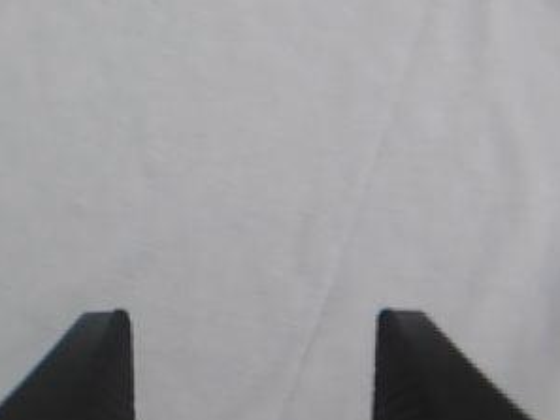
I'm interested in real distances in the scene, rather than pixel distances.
direct distance point column 63, row 149–point column 68, row 21: 2.5 inches
Euclidean distance point column 489, row 40 to point column 455, row 245: 3.7 inches
point column 68, row 21 camera depth: 16.7 inches
further back: point column 489, row 40 or point column 66, row 405: point column 489, row 40
